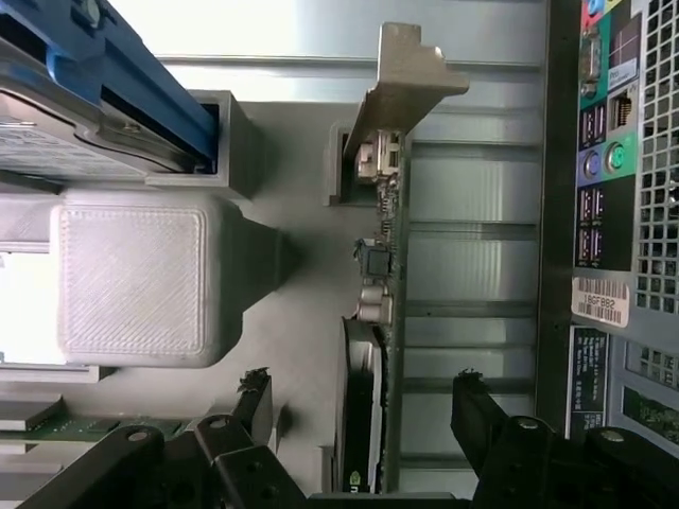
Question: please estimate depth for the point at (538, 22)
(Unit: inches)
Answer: 8.1 in

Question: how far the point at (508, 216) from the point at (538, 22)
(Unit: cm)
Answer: 9.7 cm

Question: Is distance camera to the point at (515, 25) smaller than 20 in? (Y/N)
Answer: Y

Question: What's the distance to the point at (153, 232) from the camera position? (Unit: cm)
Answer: 6.4 cm

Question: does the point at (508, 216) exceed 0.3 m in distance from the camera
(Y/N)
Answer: N

